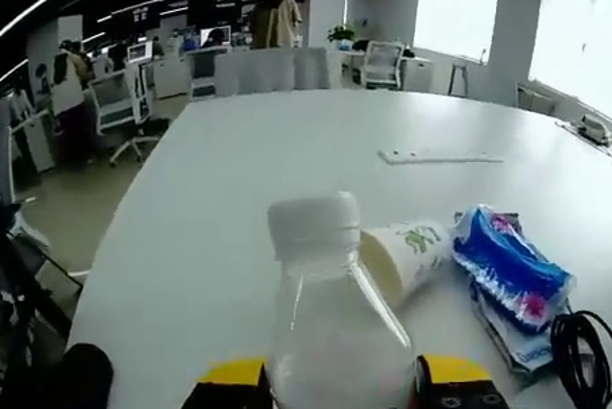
When rendering a z-buffer whose values increase with distance from the camera, which has the smaller value, the paper cup or the white cap near [326, 222]?
the white cap
Suppose a pointer is wrongly resting on the blue packet near [515, 277] instead of the paper cup. To fix it, should it slide right or left in the picture?
left
Looking through the back of a transparency of this image, is the paper cup on the right or left of the blue packet near [515, 277]?
right
Plotting raw top-origin pixel (x, y) centers on a standard y-up chart, which point sits nearer the chart's top, the paper cup or the bottle near [341, 363]?
the bottle
